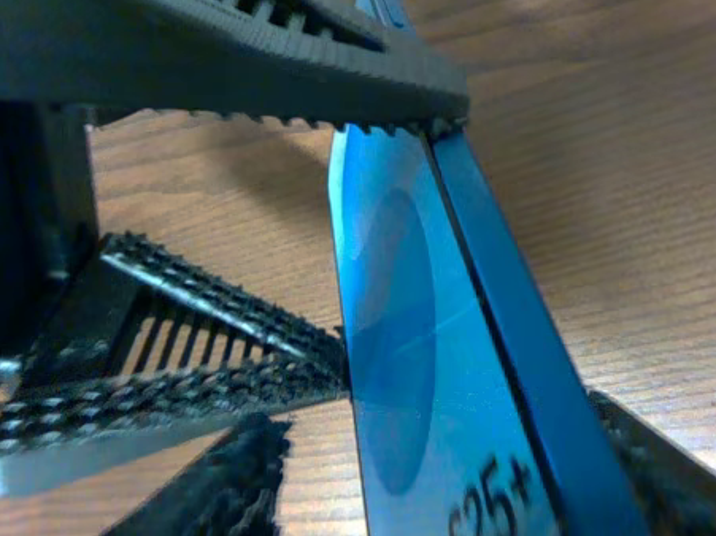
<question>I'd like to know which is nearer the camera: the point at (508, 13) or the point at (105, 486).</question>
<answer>point at (508, 13)</answer>
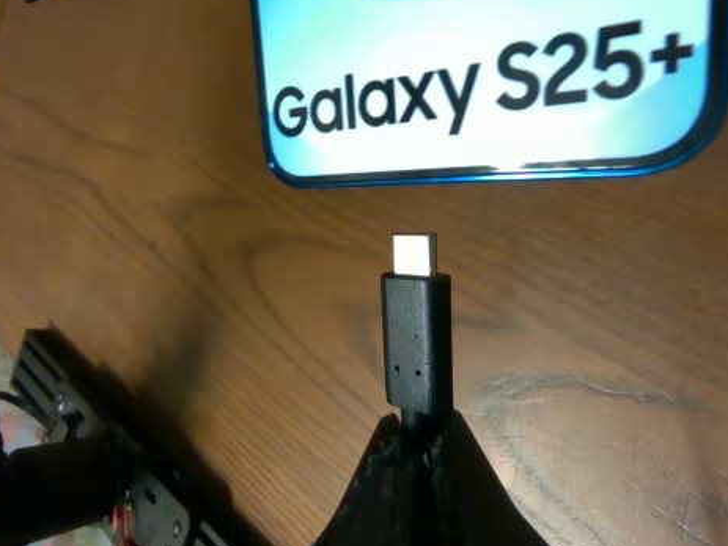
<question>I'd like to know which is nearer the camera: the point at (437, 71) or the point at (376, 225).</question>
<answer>point at (437, 71)</answer>
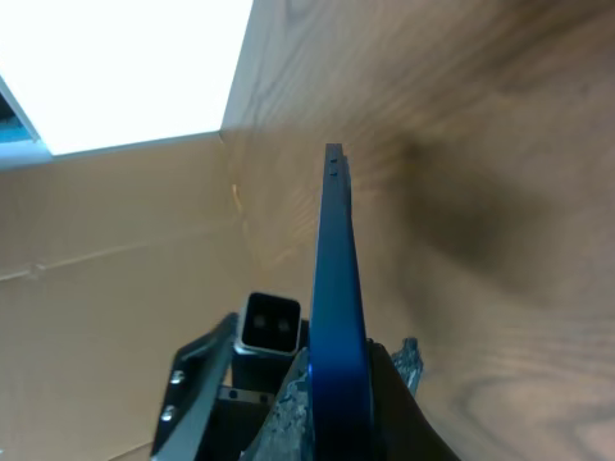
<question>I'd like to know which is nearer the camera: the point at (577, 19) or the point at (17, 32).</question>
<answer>point at (577, 19)</answer>
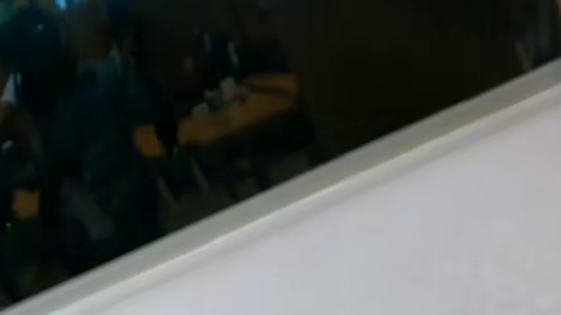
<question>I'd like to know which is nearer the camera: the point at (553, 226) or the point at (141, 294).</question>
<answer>point at (141, 294)</answer>
